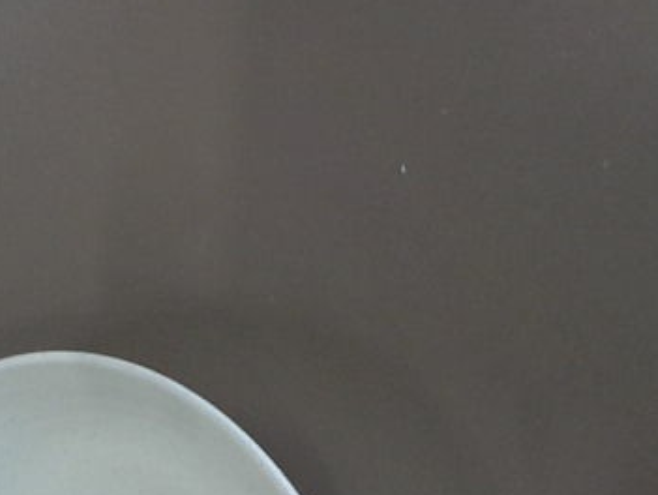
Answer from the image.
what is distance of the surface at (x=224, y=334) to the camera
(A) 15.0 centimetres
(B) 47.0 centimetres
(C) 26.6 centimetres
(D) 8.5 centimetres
(C) 26.6 centimetres
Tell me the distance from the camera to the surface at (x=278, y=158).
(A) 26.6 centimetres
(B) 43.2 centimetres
(A) 26.6 centimetres
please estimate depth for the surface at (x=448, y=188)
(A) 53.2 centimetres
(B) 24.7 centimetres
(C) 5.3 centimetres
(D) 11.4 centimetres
(B) 24.7 centimetres
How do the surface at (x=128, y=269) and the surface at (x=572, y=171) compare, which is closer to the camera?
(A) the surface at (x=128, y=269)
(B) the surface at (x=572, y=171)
(B) the surface at (x=572, y=171)
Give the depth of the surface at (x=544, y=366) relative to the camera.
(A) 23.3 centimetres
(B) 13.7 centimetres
(A) 23.3 centimetres
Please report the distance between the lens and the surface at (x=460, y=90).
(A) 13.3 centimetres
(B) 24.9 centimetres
(B) 24.9 centimetres
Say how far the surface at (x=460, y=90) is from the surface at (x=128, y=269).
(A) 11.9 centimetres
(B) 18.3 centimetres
(A) 11.9 centimetres
